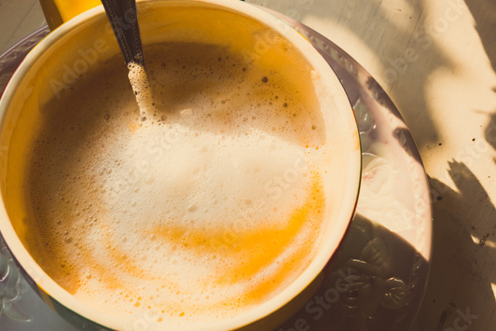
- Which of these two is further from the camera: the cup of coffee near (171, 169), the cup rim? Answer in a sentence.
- Between the cup of coffee near (171, 169) and the cup rim, the one lying at greater depth is the cup of coffee.
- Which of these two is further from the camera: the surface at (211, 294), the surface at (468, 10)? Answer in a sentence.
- Between the surface at (211, 294) and the surface at (468, 10), the one lying at greater depth is the surface at (468, 10).
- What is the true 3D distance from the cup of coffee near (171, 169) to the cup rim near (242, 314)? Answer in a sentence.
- distance from the cup of coffee near (171, 169) to the cup rim near (242, 314) is roughly 57 mm
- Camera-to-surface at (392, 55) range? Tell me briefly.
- The depth at the surface at (392, 55) is 385 mm.
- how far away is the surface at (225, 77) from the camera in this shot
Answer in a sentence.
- In this image, the depth of the surface at (225, 77) is roughly 345 mm.
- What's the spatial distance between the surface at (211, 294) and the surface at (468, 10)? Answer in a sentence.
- The distance separating the surface at (211, 294) and the surface at (468, 10) is roughly 140 mm.
